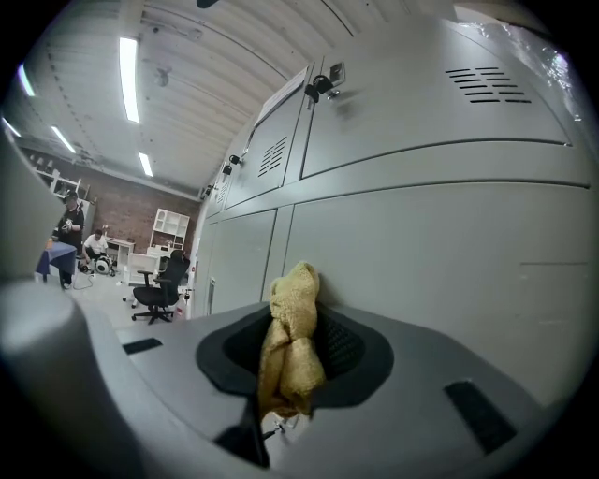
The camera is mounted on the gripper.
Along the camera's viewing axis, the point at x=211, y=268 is 33.4 cm out.
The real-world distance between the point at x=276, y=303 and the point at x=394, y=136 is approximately 15.5 cm.
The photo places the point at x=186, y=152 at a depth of 206.8 cm.
